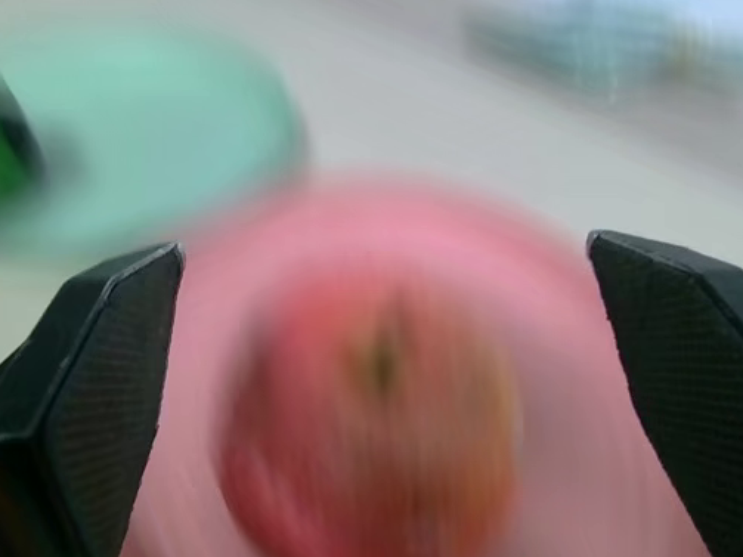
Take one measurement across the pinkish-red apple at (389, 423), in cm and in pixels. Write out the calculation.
Physical size ≈ 8.9 cm
Edges: (226, 423), (517, 423)
Size in the image = 517 − 226 = 291 px
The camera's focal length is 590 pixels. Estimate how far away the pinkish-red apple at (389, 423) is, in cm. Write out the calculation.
Depth = focal length × physical size ÷ size in the image = 590 × 8.9 ÷ 291 = 18.0 cm
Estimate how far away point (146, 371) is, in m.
0.082
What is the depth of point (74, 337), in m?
0.066
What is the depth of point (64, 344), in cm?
6.5
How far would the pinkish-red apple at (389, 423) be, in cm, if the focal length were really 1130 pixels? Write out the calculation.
Depth = focal length × physical size ÷ size in the image = 1130 × 8.9 ÷ 291 = 34.6 cm
